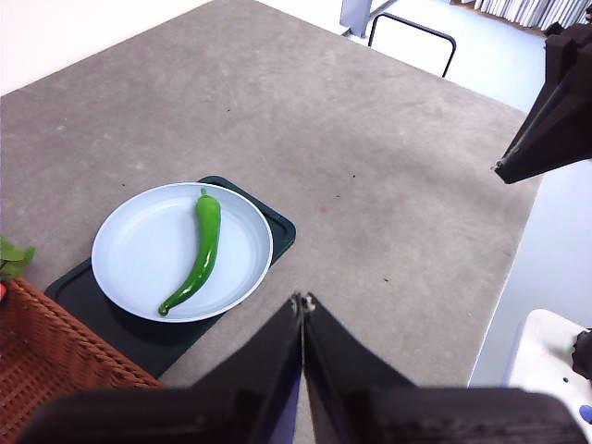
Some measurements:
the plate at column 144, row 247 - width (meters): 0.202
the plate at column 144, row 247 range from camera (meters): 0.512
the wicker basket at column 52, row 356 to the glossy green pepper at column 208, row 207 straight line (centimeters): 23.1
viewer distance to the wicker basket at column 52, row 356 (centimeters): 40.1
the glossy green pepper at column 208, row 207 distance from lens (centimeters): 53.5
